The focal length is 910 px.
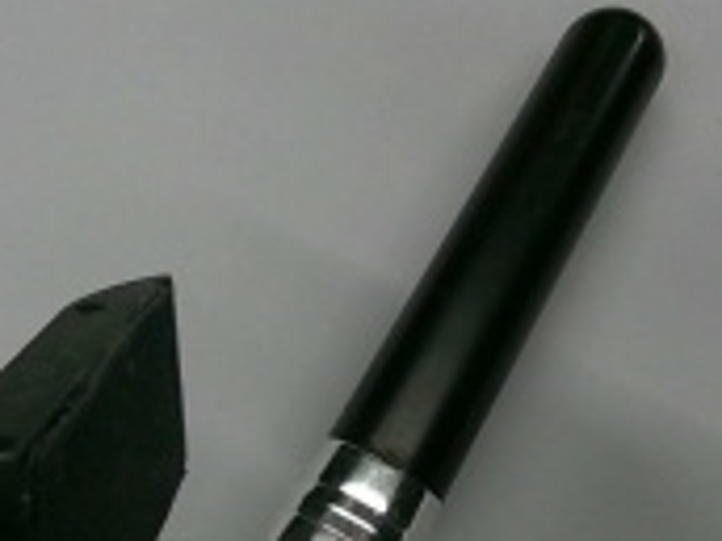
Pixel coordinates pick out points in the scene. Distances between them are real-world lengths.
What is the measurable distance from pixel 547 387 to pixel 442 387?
0.070 ft

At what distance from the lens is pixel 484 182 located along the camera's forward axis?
5.04 inches

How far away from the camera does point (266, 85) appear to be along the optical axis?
5.87 inches

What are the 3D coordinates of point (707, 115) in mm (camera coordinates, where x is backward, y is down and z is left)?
(-146, -25, -57)

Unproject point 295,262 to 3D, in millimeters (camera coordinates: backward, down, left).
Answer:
(-137, -1, 9)

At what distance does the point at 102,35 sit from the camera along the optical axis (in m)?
0.153

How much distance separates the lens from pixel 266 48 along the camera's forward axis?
0.152 metres

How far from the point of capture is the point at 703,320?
0.133 meters

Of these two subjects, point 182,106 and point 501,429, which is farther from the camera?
point 182,106

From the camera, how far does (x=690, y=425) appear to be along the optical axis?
0.127m

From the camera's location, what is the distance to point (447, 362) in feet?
0.384

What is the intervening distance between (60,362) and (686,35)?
0.120 meters

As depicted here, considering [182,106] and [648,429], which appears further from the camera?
[182,106]

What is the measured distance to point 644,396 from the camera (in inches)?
5.07

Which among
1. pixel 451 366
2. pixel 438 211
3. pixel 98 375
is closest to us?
pixel 98 375

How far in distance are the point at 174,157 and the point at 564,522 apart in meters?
0.080

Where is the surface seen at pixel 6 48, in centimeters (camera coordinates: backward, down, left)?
(-15.2, -3.7, 5.8)

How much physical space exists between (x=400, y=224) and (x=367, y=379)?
30 millimetres

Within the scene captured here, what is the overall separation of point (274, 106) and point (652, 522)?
8.5cm

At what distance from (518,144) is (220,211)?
46 mm

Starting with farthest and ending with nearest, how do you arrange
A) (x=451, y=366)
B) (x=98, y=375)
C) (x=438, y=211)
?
(x=438, y=211) → (x=451, y=366) → (x=98, y=375)

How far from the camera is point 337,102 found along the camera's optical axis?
147 millimetres
